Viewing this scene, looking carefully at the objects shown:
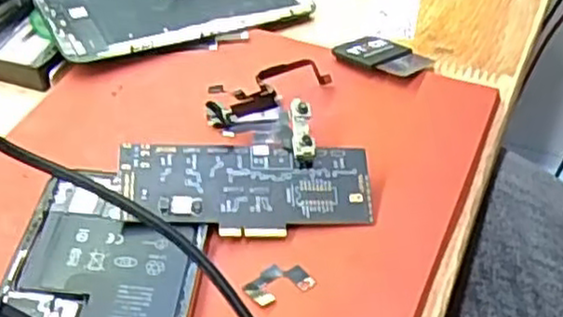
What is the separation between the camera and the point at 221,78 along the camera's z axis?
36.5 cm

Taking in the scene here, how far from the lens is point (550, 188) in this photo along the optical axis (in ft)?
1.25

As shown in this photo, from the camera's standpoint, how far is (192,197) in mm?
282

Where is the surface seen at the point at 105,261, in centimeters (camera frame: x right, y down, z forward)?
(-6.5, 3.8, 26.6)

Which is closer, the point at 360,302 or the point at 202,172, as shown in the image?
the point at 360,302

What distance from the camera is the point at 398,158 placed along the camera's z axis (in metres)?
0.32

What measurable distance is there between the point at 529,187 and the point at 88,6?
243 millimetres

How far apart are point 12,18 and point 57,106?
0.283ft

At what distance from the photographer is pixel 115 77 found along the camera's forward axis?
0.35 meters

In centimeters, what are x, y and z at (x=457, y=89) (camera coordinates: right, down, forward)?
(8.3, -3.2, 35.5)

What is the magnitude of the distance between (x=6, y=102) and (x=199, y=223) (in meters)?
0.15

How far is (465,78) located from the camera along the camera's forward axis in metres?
0.37

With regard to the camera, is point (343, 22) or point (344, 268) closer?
point (344, 268)

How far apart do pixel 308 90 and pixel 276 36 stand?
5.1cm

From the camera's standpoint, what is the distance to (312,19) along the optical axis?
40.7 centimetres

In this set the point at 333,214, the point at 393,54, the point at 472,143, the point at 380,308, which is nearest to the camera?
the point at 380,308

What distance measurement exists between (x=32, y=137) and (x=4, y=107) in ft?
0.18

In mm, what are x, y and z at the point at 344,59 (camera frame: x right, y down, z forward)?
(31, -48, 364)

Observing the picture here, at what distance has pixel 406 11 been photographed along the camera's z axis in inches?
16.27

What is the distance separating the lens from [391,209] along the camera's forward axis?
11.61 inches

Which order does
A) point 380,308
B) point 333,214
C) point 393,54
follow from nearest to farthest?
point 380,308 < point 333,214 < point 393,54

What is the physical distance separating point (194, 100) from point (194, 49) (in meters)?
0.04

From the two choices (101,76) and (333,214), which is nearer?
(333,214)
